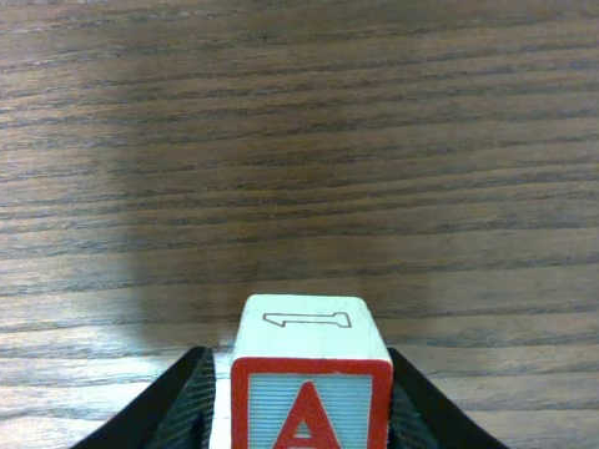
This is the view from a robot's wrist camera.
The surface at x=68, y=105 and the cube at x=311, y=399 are 8 centimeters apart.
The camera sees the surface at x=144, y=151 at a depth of 9 centimeters.
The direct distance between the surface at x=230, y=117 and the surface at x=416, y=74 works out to 4 centimeters.
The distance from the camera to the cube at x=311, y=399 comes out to 7 centimeters.
